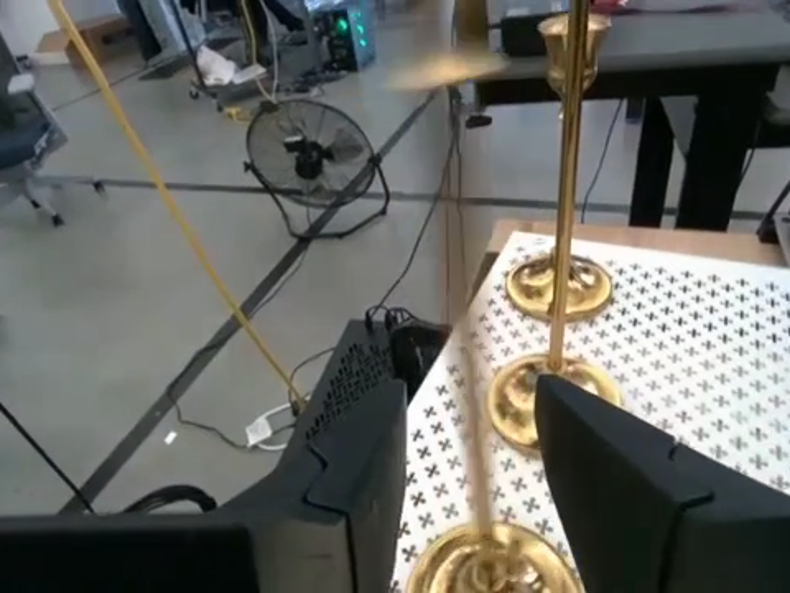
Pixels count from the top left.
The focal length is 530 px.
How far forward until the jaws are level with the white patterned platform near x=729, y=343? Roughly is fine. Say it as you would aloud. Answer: Seventeen centimetres.
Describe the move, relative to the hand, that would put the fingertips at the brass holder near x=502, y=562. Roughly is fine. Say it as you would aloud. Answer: Two centimetres to the right, ten centimetres down and six centimetres forward.
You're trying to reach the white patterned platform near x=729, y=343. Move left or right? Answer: Right.
